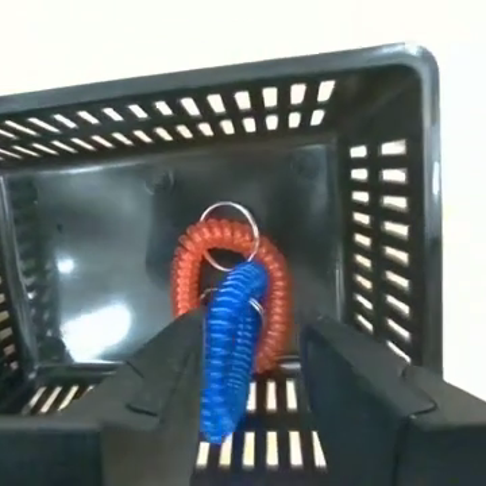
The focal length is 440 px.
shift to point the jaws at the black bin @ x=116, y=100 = left by 3.4 centimetres / up by 5.3 centimetres
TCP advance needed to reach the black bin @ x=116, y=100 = 1.5 centimetres
